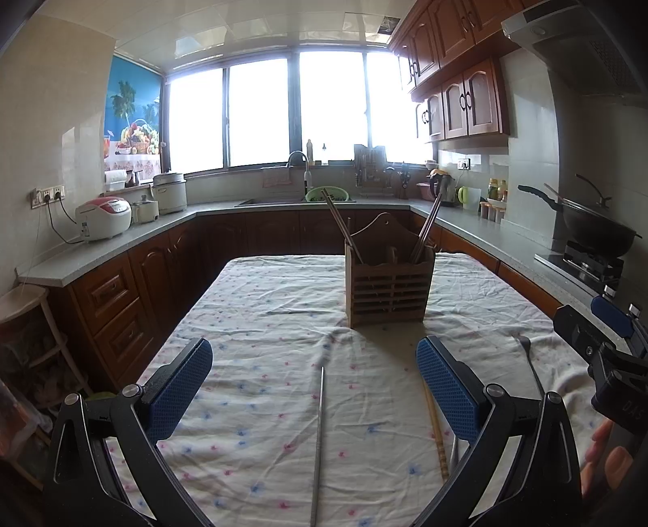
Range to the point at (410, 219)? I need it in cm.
143.9 cm.

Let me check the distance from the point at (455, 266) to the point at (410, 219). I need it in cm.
87.7 cm.

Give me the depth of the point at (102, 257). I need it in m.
0.713 m.

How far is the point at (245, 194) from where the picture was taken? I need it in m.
1.999 m.

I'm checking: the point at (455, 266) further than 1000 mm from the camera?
No.

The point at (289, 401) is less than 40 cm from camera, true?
Yes.

